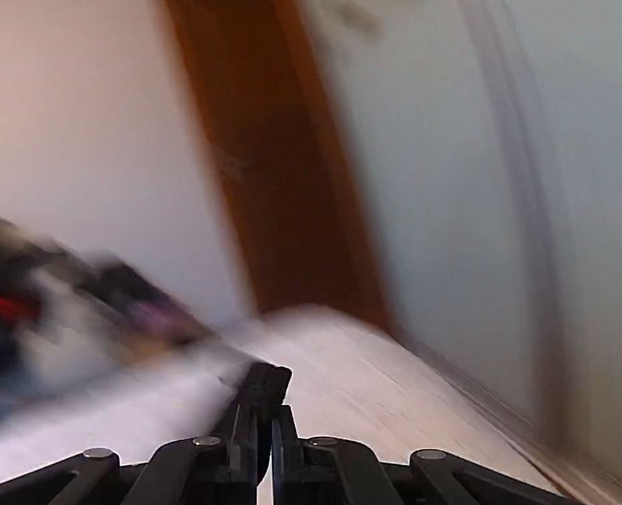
Euclidean point [35, 378]–point [216, 307] (centimetres) = 107
point [417, 88] / point [119, 12] distance (centimetres) = 205
point [417, 88]/point [457, 56] closer to camera = point [457, 56]
less depth (point [35, 378] vs point [208, 128]) = point [35, 378]
point [194, 233] depth estimate (centimetres) = 252
